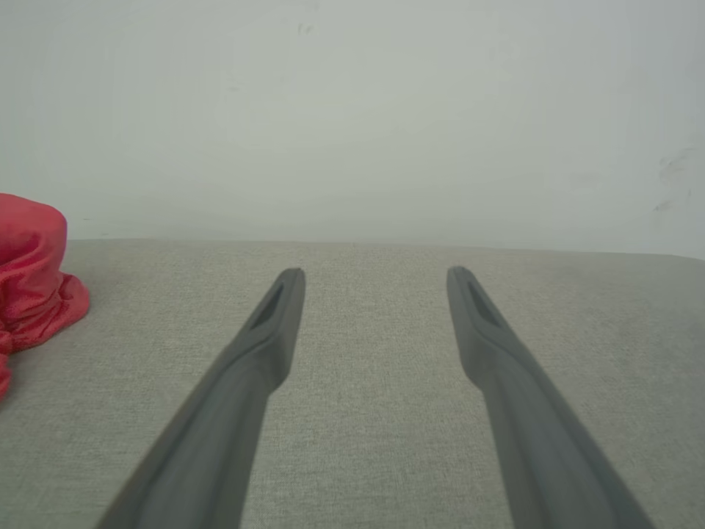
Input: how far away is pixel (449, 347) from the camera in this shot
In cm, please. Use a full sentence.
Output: Along the camera's viewing axis, pixel (449, 347) is 30.4 centimetres out.
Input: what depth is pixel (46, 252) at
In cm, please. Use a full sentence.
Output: The depth of pixel (46, 252) is 27.9 centimetres.
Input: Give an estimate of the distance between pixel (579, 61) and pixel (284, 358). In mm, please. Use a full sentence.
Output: The segment joining pixel (579, 61) and pixel (284, 358) has a length of 694 millimetres.
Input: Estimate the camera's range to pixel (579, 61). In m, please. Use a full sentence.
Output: The camera sees pixel (579, 61) at a depth of 0.536 metres.
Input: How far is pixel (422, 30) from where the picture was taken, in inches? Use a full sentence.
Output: Seen from the camera, pixel (422, 30) lies at a depth of 20.1 inches.
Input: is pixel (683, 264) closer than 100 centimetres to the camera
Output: Yes
